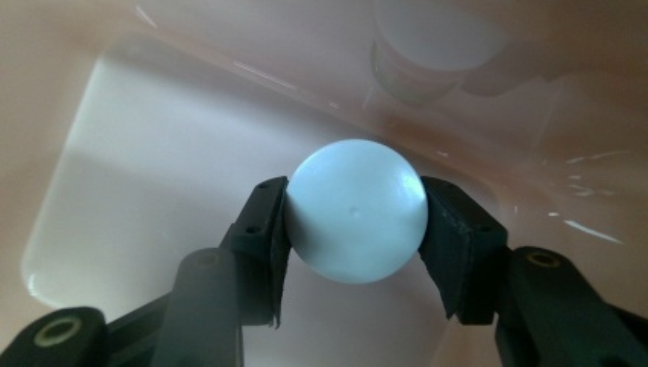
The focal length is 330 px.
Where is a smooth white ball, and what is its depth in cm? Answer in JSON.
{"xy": [356, 202], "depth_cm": 9.1}
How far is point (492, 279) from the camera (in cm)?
7.5
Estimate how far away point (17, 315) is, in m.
0.160
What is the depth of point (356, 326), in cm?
15.8
